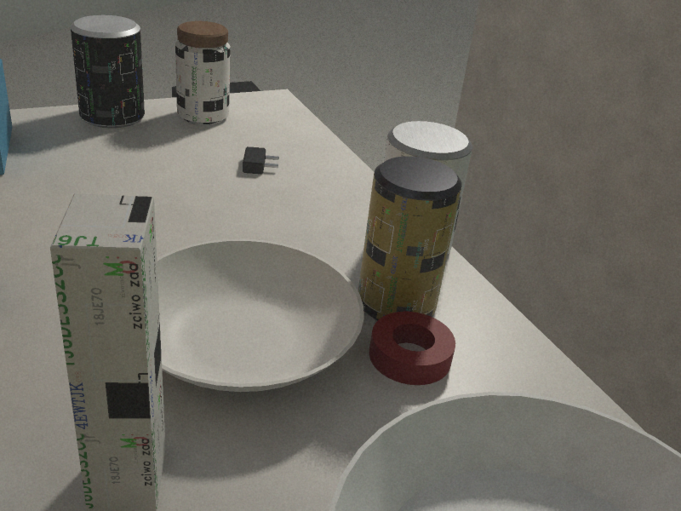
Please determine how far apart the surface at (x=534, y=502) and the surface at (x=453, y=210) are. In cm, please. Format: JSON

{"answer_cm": 20.9}

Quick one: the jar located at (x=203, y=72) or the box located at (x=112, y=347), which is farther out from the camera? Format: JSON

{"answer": "jar"}

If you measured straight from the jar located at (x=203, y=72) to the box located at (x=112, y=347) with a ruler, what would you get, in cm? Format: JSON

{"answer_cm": 54.9}

